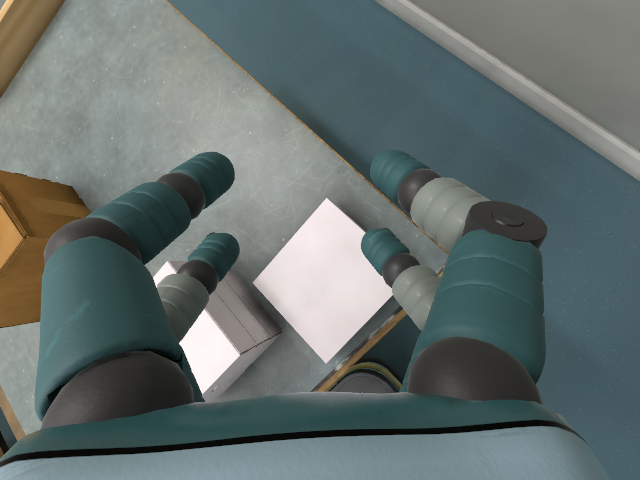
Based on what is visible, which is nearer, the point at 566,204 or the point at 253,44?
the point at 566,204

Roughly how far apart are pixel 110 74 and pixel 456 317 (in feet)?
3.120

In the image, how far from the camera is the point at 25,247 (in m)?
0.543

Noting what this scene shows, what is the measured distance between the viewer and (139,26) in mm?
710

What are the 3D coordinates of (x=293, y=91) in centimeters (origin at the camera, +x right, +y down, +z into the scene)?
(-12.6, -70.7, 143.0)

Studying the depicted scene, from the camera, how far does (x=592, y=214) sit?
106.3cm

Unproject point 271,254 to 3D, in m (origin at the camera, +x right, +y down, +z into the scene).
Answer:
(-0.092, 0.028, 0.572)

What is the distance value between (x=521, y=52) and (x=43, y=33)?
142.3 cm

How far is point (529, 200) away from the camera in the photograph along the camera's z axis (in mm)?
1121

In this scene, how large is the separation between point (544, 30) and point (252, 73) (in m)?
1.193

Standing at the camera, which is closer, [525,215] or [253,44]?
[525,215]

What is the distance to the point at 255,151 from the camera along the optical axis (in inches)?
23.52

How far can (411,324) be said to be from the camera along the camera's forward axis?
1.207 metres

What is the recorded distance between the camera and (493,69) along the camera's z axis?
113.1cm

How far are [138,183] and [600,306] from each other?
1.468m

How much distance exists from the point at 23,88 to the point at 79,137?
27.4 cm

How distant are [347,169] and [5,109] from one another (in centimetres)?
99.0

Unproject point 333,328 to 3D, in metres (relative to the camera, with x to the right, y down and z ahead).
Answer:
(0.021, 0.141, 0.478)

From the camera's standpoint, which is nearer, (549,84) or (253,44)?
(549,84)

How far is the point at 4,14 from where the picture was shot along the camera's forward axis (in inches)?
29.12

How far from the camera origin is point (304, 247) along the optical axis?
50.2 cm

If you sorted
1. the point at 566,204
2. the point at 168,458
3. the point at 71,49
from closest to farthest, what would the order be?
the point at 168,458
the point at 71,49
the point at 566,204

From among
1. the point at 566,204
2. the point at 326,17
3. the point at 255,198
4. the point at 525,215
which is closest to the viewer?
the point at 525,215
